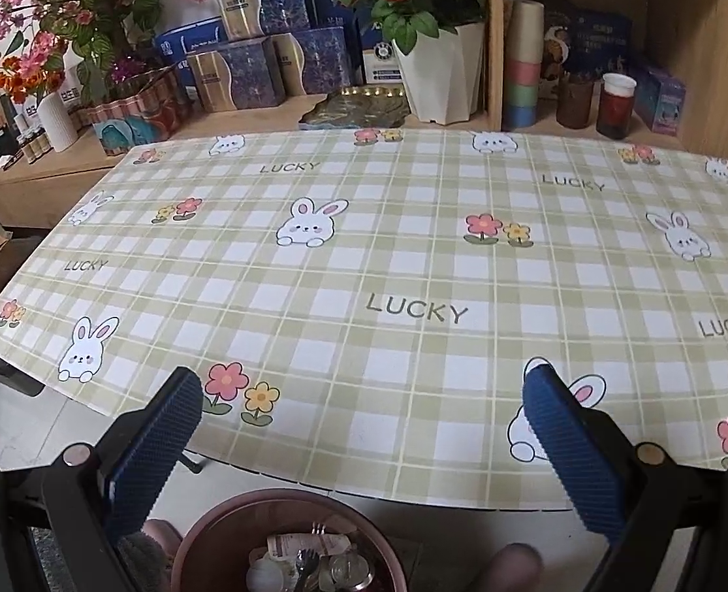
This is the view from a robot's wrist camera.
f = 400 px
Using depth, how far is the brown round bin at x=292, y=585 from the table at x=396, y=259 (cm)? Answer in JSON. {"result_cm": 44.1}
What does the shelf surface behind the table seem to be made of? It seems to be made of wood.
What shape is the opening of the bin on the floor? Round
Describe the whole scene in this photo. A table with a green and white checked cover, decorated with cartoon rabbits and flowers, fills most of the view. Behind it is a wooden surface holding plants, boxes and cups, and below its near edge is a bin with some rubbish in it. Two dark gripper fingers with blue ribbed pads reach in from the bottom corners.
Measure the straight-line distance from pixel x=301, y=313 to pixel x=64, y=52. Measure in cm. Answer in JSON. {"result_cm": 117.6}
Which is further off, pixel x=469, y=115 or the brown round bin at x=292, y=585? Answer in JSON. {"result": "pixel x=469, y=115"}
